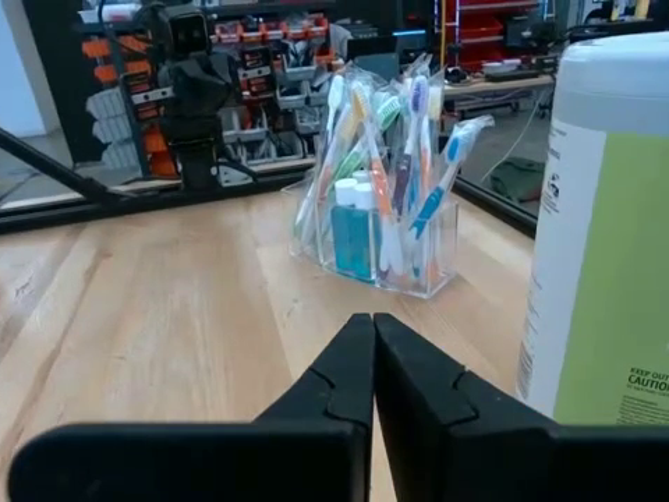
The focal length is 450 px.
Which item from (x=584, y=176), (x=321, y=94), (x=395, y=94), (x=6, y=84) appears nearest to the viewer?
(x=584, y=176)

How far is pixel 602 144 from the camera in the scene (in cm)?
17.7

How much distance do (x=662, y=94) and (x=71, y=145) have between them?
4.79 metres

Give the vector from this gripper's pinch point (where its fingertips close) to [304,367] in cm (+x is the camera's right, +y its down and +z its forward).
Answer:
(-3.2, 6.9, 23.0)

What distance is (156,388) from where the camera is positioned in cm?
32.8

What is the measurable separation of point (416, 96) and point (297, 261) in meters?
0.21

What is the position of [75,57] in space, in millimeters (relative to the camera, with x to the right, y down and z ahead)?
(-2229, -1663, 3800)

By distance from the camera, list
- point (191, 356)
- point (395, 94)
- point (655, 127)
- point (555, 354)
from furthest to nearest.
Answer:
point (395, 94), point (191, 356), point (555, 354), point (655, 127)

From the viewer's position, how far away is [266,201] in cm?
70.0

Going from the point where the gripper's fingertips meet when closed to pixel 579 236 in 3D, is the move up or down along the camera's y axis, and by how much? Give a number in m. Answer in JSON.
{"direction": "up", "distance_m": 0.025}

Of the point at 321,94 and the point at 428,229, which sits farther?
the point at 321,94

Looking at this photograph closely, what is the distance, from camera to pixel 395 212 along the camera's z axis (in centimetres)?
40.0

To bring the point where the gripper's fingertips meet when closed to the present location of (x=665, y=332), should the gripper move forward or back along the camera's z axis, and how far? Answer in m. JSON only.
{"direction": "forward", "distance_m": 0.078}

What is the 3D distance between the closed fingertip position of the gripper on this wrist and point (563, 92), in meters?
0.15

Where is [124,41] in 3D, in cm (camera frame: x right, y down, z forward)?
(-110.1, -110.0, 232.1)

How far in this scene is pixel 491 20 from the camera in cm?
407.5

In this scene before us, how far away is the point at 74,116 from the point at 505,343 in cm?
459.9

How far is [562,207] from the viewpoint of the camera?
200mm

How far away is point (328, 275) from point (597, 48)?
32.6 centimetres

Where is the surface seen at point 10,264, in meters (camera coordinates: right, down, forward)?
(-0.409, 0.017, 0.554)

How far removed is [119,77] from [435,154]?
251.1 cm

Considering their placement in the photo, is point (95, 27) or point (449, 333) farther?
point (95, 27)

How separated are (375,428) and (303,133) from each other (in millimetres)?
2151

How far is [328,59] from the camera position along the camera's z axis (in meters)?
2.17

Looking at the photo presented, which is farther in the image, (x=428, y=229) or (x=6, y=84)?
(x=6, y=84)

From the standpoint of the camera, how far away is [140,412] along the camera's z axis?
0.31 metres

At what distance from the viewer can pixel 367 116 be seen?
1.436ft
